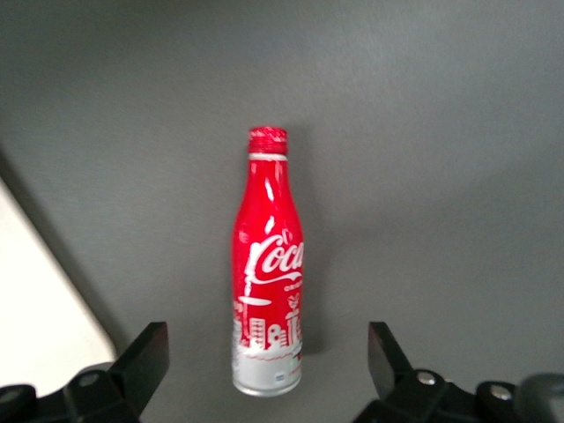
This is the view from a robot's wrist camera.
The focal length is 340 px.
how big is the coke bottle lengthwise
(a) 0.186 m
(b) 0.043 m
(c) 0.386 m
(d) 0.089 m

a

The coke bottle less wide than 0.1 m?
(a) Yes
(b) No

a

